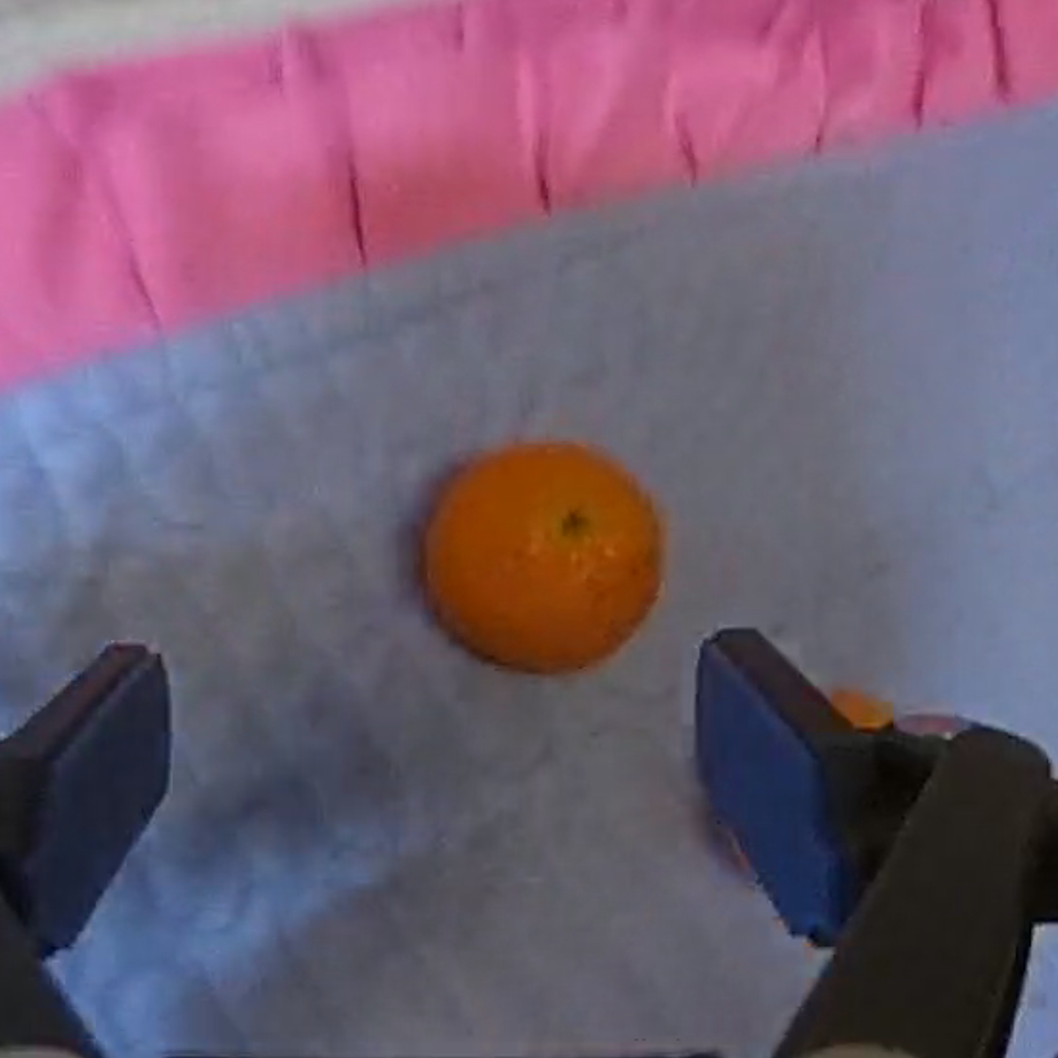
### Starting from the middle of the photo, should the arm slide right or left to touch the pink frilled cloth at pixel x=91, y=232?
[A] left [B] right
A

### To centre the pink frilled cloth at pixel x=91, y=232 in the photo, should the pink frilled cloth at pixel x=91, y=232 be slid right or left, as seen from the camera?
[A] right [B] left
A

